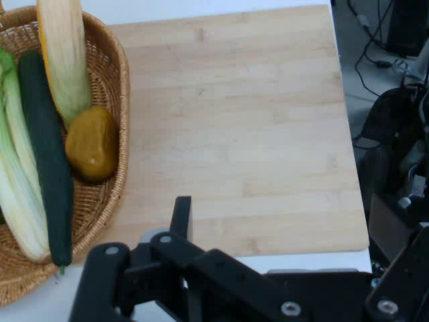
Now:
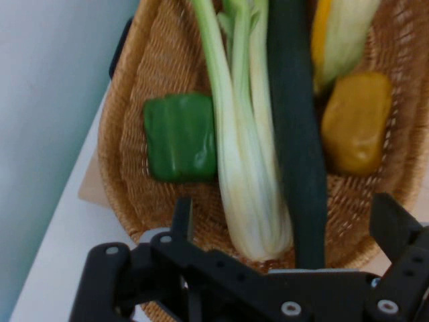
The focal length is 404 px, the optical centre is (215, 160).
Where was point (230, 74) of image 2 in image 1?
out of view
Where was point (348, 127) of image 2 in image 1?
[81, 146]
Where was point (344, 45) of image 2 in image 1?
[70, 97]
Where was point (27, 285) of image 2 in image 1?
out of view
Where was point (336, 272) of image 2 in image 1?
on the gripper
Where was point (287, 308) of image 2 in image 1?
on the gripper
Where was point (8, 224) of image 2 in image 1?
out of view
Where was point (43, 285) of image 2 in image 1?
out of view
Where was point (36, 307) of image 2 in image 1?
out of view
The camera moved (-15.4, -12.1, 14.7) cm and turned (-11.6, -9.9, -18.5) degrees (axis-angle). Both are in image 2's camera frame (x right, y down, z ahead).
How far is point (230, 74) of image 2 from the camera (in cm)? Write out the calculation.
Same point in image 1: out of view, so can't triangulate
Depth: about 35.8 cm
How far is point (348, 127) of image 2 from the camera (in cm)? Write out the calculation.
Same point in image 1: (81, 146)
Lens distortion: small
With the camera's turn undone = (81, 146) rotated by (11.6, 9.9, 18.5) degrees = (175, 35)
Disparity in x = 175 - 348 = -173 px
Pixels from centre = 175 - 215 = -40 px
Depth = (focal length * move right - pixels from centre * move ahead) / disparity = (404 * (-15.4) - (-40) * 14.7) / (-173) = (-6221.6 - (-588)) / (-173) = -5633.6 / (-173) = 32.6 cm
